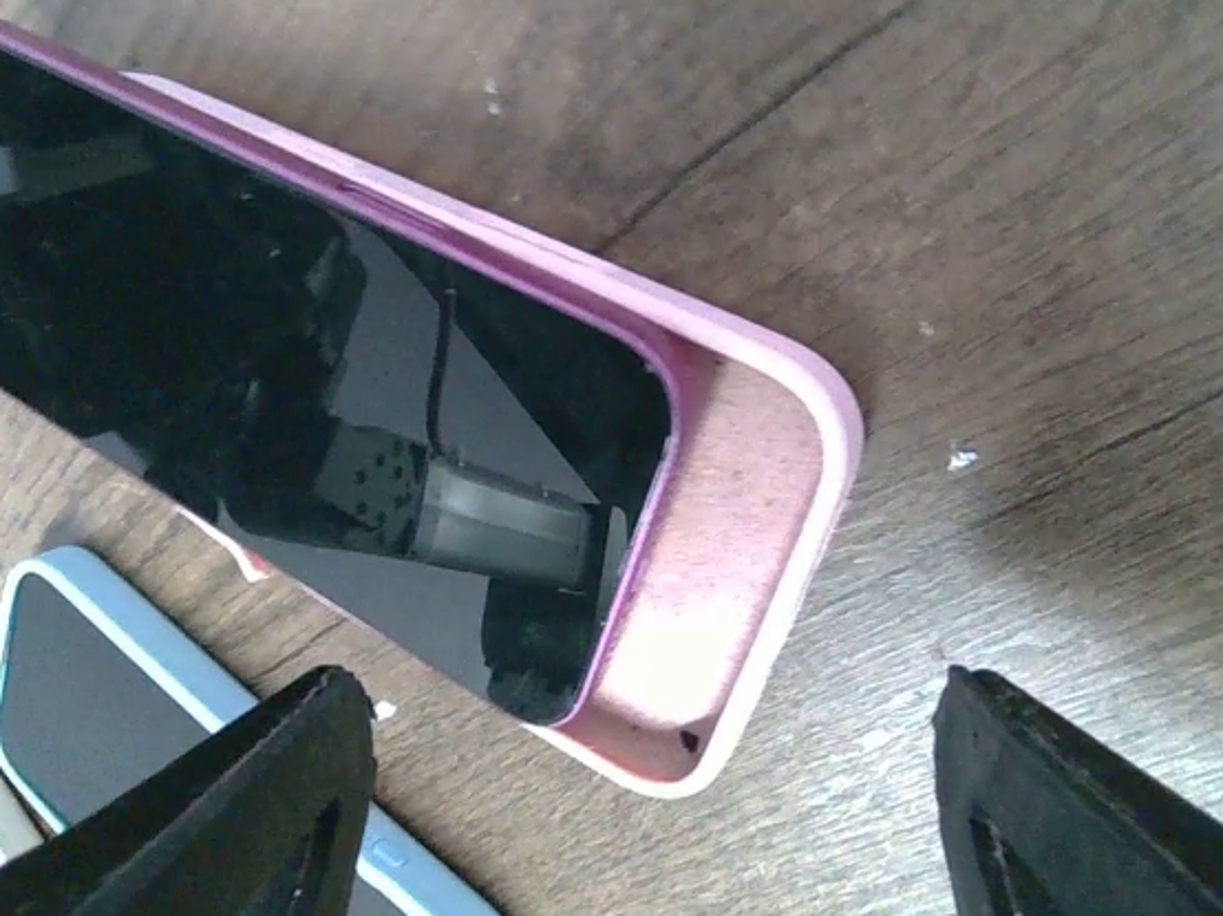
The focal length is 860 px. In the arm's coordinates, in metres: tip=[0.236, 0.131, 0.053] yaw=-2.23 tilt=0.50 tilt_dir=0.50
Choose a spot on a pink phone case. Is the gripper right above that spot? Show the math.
Pink phone case: pixel (756, 480)
Where the gripper would land: (760, 597)
Gap right in the picture: about -0.001 m
Gap up in the picture: about 0.017 m
Picture right, in the arm's axes = (cos(yaw), sin(yaw)) = (cos(-2.23), sin(-2.23)) = (-0.612, -0.790)
Picture up, in the arm's axes = (-sin(yaw), cos(yaw)) = (0.790, -0.612)
Move = gap right * picture right + gap up * picture up = -0.001 * (-0.612, -0.790) + 0.017 * (0.790, -0.612) = (0.014, -0.010) m
New position = tip + move = (0.236, 0.131) + (0.014, -0.010) = (0.250, 0.121) m
Length of the move = sqrt(0.014^2 + (-0.010)^2) = 0.017 m
Lined up (within 0.02 m)? 0.017 < 0.02, so yes
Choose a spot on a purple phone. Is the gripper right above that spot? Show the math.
Purple phone: pixel (427, 424)
Where the gripper would land: (760, 597)
Gap right in the picture: about -0.048 m
Gap up in the picture: about 0.024 m
Picture right, in the arm's axes = (cos(yaw), sin(yaw)) = (cos(-2.23), sin(-2.23)) = (-0.612, -0.790)
Picture up, in the arm's axes = (-sin(yaw), cos(yaw)) = (0.790, -0.612)
Move = gap right * picture right + gap up * picture up = -0.048 * (-0.612, -0.790) + 0.024 * (0.790, -0.612) = (0.048, 0.023) m
New position = tip + move = (0.236, 0.131) + (0.048, 0.023) = (0.284, 0.154) m
Length of the move = sqrt(0.048^2 + 0.023^2) = 0.053 m
Lined up (within 0.02 m)? 0.053 >= 0.02, so no
